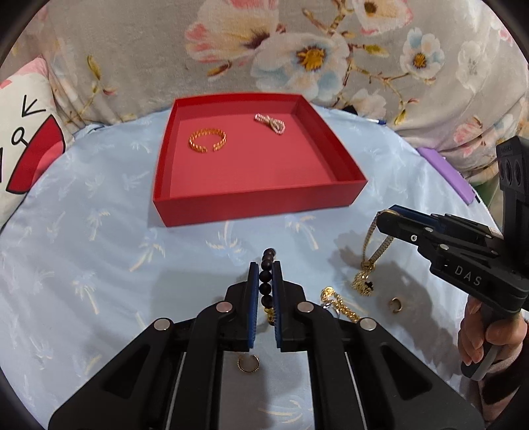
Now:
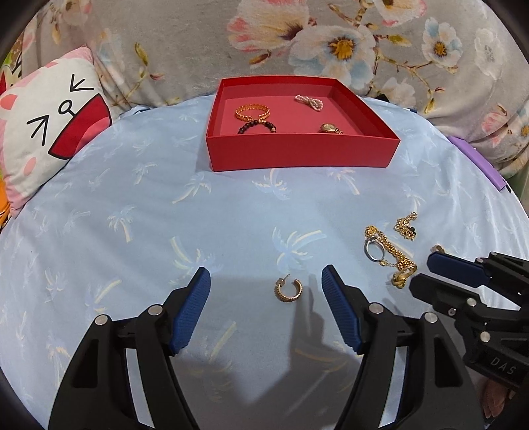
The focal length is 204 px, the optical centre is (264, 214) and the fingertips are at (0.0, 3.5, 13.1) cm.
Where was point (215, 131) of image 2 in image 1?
[163, 186]
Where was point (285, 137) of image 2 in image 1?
[239, 195]
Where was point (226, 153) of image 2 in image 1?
[177, 211]
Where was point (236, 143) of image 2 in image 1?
[186, 202]
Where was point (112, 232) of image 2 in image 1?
[80, 300]
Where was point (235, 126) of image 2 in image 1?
[188, 158]
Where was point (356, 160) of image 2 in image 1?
[318, 203]
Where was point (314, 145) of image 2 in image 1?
[271, 197]
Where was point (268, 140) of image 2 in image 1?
[221, 198]
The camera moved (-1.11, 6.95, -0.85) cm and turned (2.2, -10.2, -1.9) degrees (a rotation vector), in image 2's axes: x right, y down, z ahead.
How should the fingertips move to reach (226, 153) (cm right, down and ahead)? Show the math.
Same point in image 1: (177, 211)
Lens distortion: small
Corrected for the turn = (177, 211) rotated by (-2.2, 10.2, 1.9) degrees = (217, 217)
Shift in y = 217 - 153 = 64 px
Pixels from centre = 217 - 214 = 3 px
Depth = (focal length * move down - pixels from centre * move ahead) / shift = (204 * 6.95 - 3 * (-0.85)) / 64 = (1417.8 - (-2.55)) / 64 = 1420.35 / 64 = 22.2 cm
Right of the camera ~ -4.3 cm
Down from the camera ~ -7.0 cm
From the fingertips = (right, down, depth) - fingertips = (-4.3, -7.0, 22.2) - (0.0, 3.5, 13.1) = (-4.3, -10.5, 9.1) cm
Between the fingers? no
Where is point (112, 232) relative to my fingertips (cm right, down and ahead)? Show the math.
Same point in image 1: (80, 300)
Lens distortion: too large to triangulate
Depth ~ 16.3 cm
Right of the camera ~ -15.3 cm
Down from the camera ~ 1.7 cm
From the fingertips = (right, down, depth) - fingertips = (-15.3, 1.7, 16.3) - (0.0, 3.5, 13.1) = (-15.3, -1.8, 3.2) cm
Between the fingers? no
